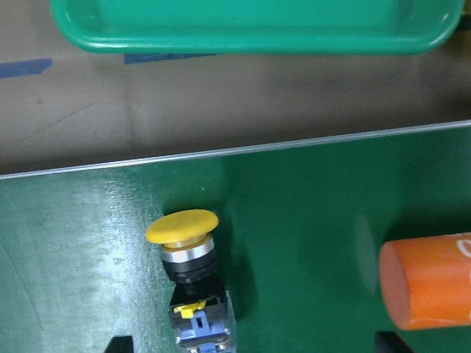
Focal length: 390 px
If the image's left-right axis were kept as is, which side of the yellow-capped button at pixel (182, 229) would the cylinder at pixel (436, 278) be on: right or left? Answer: Right
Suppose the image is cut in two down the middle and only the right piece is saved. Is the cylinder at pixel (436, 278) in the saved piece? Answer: Yes
